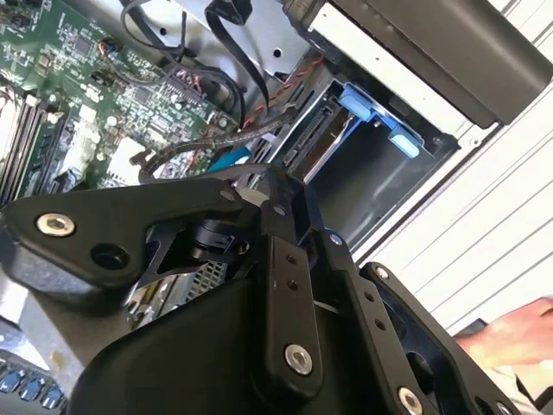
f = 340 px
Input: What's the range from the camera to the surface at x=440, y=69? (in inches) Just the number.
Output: 5.6
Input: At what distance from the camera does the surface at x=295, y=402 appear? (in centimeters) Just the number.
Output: 6.2
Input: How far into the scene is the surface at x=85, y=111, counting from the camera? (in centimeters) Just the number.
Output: 31.4
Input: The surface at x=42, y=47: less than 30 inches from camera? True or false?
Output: true
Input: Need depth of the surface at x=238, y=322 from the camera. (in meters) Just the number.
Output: 0.077
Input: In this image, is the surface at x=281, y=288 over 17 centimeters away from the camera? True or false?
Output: false
